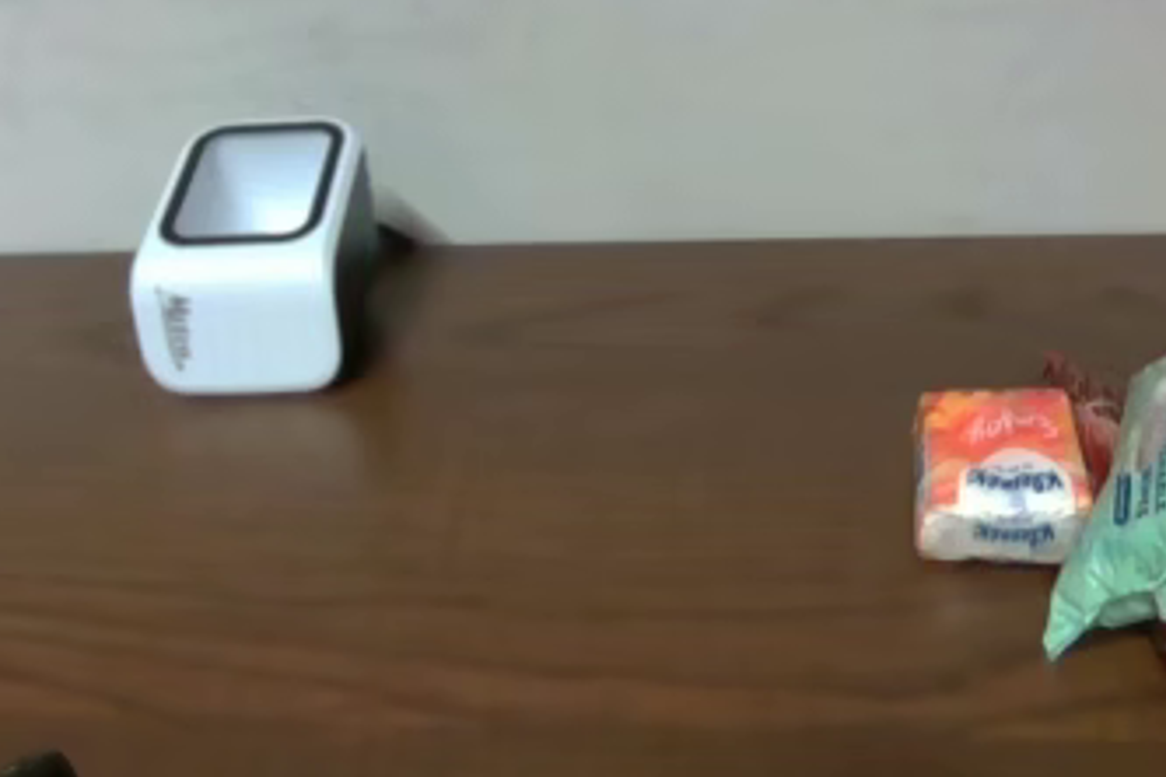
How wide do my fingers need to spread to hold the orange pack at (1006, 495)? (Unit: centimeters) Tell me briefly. The orange pack at (1006, 495) has a width of 5.3 cm.
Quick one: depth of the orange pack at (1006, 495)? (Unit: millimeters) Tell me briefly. The distance from the camera to the orange pack at (1006, 495) is 363 mm.
